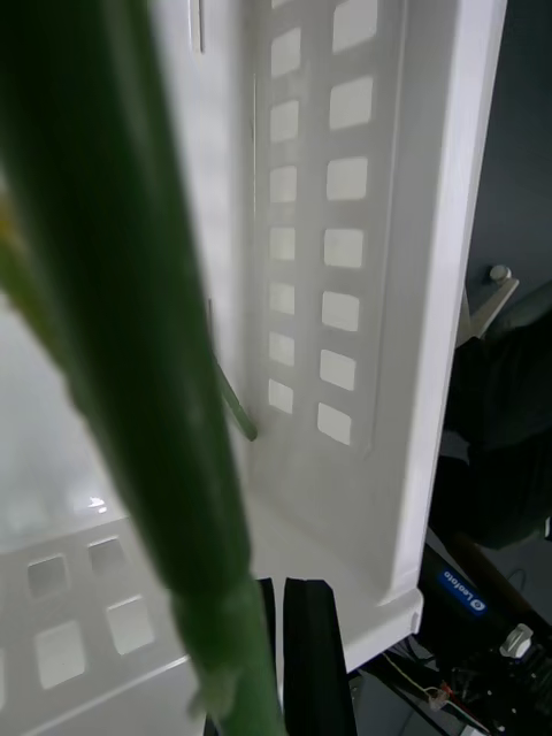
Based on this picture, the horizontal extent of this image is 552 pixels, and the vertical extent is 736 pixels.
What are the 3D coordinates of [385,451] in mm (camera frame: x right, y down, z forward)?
(46, 33, 180)

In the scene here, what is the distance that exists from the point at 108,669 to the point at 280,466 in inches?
4.59

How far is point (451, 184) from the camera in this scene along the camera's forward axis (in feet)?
0.460

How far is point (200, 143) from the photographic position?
0.196 meters

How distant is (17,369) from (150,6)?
152 millimetres

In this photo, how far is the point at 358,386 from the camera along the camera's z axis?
18.5cm

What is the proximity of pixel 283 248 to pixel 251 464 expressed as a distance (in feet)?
0.403

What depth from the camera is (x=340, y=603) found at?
0.191 m

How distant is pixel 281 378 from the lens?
226 millimetres

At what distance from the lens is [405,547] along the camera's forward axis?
0.608ft

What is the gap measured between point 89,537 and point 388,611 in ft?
0.471

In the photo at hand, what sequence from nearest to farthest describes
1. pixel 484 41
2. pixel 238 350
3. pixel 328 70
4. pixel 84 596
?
1. pixel 484 41
2. pixel 328 70
3. pixel 84 596
4. pixel 238 350

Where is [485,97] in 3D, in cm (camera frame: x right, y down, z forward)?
(6.7, -8.5, 13.9)

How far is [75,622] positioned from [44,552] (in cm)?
4.2

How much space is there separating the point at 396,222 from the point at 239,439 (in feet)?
0.480

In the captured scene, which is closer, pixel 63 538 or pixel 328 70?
pixel 328 70

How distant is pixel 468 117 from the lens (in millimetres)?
136

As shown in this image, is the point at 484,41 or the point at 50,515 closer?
the point at 484,41

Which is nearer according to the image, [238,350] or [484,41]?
[484,41]

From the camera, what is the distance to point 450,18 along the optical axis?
12.7 cm

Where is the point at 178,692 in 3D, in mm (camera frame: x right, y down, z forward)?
(-32, 115, 159)

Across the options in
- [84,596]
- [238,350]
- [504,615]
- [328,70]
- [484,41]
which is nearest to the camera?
[484,41]

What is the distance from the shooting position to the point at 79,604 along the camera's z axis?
0.630ft
